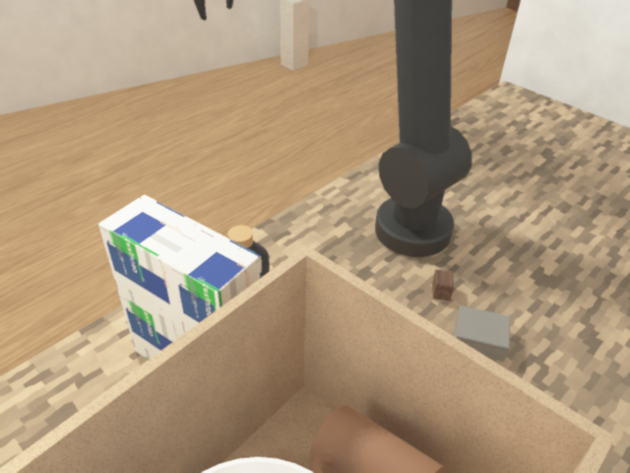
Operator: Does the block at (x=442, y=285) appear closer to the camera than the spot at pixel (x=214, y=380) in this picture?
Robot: no
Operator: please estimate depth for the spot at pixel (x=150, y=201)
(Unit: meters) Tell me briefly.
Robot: Roughly 0.606 m from the viewpoint.
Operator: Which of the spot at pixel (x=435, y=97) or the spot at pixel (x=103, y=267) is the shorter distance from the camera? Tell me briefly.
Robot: The spot at pixel (x=435, y=97), by the look of it.
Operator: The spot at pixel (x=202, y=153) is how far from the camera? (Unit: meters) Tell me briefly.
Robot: The spot at pixel (x=202, y=153) sits about 2.682 m away.
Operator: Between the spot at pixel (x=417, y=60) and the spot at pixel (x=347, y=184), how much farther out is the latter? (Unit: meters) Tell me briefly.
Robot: I'd say 0.293 m.
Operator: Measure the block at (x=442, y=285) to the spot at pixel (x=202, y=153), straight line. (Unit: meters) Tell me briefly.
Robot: The distance is about 2.085 m.
